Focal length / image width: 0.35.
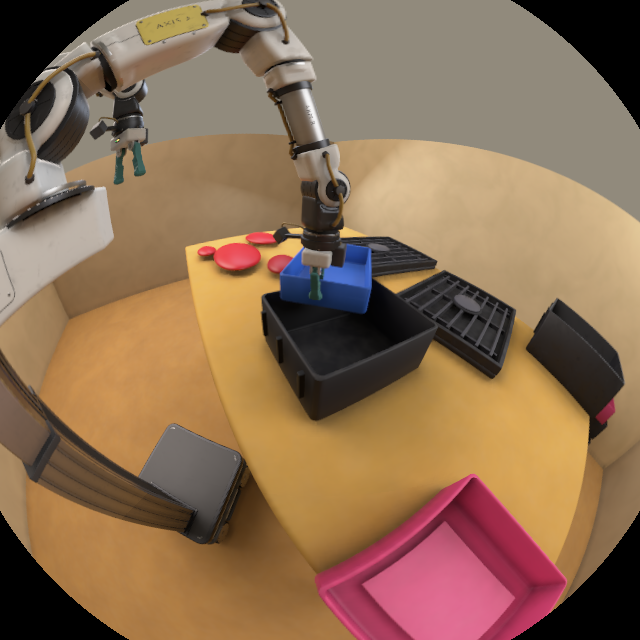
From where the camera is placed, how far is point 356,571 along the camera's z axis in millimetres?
127

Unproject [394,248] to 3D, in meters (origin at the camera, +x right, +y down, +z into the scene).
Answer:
(0.402, -0.386, 1.126)

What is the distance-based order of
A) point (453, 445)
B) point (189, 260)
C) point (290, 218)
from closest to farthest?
point (453, 445) → point (189, 260) → point (290, 218)

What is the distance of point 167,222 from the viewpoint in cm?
193.8

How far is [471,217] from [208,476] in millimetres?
2383

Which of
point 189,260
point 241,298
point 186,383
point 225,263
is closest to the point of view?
point 241,298

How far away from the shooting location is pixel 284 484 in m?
0.282

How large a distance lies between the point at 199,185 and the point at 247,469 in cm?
262.6

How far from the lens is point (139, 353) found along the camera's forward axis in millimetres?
1403

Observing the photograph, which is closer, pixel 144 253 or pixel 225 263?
pixel 225 263

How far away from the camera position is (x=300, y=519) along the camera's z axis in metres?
0.237

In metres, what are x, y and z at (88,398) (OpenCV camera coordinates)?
(-1.723, 0.584, 0.953)

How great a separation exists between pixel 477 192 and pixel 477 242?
1.408 feet

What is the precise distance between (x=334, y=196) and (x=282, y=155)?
269.6 centimetres

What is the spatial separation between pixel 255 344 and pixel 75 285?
9.651ft

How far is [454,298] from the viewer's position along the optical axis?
27.71 inches

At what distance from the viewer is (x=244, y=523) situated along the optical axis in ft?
2.211

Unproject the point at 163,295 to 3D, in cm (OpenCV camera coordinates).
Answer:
(-177.3, -27.8, 210.8)

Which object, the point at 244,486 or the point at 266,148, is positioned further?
the point at 266,148

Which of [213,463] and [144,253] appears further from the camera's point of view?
[144,253]

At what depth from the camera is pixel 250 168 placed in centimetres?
212.3

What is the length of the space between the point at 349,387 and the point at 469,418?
0.298m

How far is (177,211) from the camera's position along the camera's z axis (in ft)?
6.370
